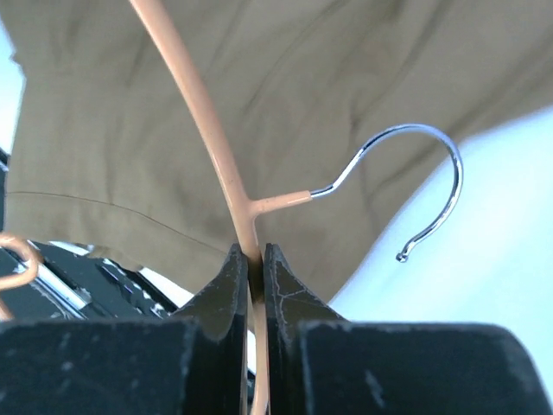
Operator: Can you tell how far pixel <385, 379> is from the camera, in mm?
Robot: 32 mm, roughly.
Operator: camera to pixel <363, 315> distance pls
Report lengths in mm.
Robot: 378 mm or so.
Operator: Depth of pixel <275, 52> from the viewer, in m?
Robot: Somewhere near 0.316 m.
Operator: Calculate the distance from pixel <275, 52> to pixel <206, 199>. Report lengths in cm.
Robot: Estimated: 13.8 cm.
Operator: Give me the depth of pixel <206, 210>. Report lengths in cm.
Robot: Depth: 31.6 cm.
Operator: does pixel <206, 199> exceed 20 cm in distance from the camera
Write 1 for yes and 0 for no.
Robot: 1
